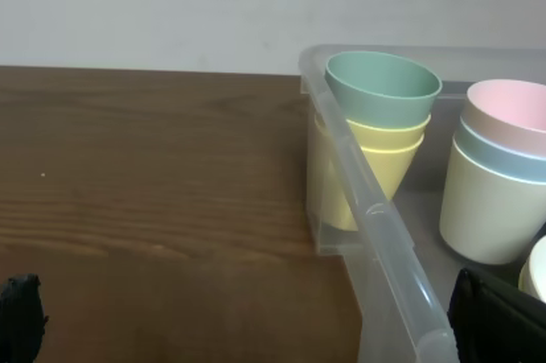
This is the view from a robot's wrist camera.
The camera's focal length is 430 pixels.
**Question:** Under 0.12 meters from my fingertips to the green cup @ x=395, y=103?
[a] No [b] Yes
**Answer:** a

